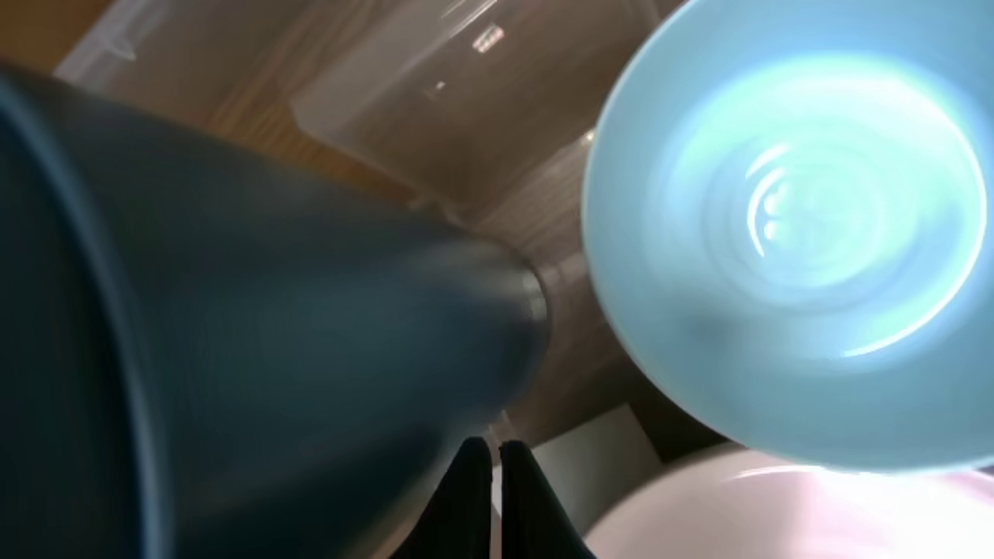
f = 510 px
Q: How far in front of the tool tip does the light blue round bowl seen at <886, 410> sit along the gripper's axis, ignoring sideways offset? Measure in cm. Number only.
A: 2.7
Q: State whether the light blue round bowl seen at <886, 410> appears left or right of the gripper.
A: right
